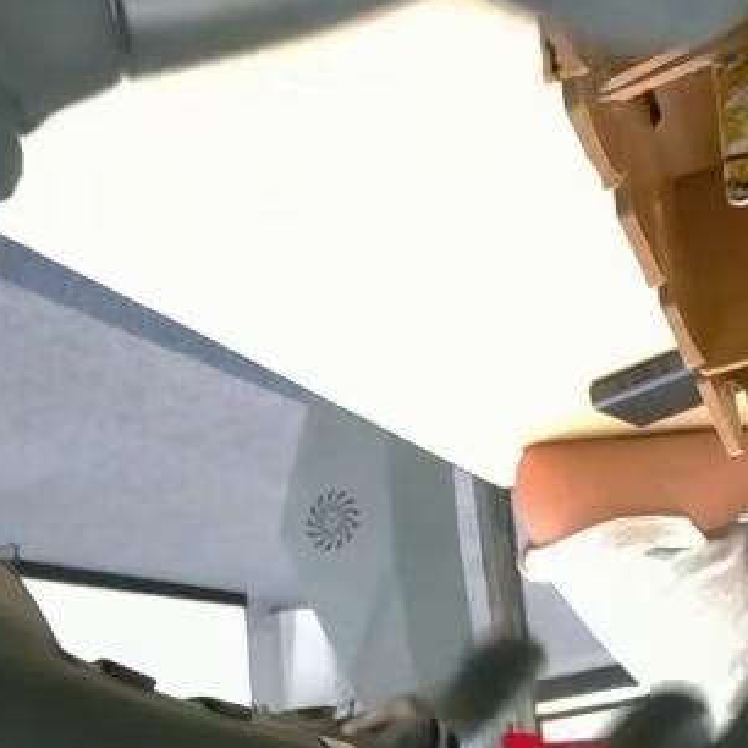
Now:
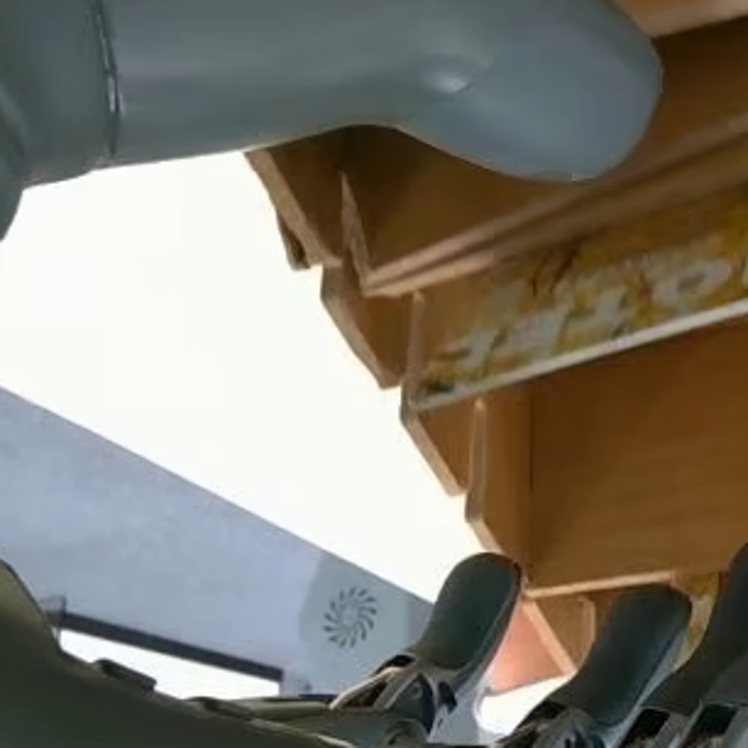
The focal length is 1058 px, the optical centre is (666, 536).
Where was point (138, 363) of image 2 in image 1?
[219, 240]
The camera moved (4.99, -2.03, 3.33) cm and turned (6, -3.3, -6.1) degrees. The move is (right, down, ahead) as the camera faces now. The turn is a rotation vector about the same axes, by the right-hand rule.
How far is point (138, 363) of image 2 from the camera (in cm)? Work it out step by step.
In image 1: (219, 240)
Lens distortion: small
With the camera's turn undone = (219, 240) rotated by (-6, 3.3, 6.1) degrees = (326, 321)
Disparity in x = 326 - 138 = 188 px
Pixels from centre = 326 - 666 = -340 px
Depth = (focal length * move right - pixels from centre * move ahead) / disparity = (1058 * 4.99 - (-340) * 3.33) / 188 = (5279.42 - (-1132.2)) / 188 = 6411.62 / 188 = 34.1 cm
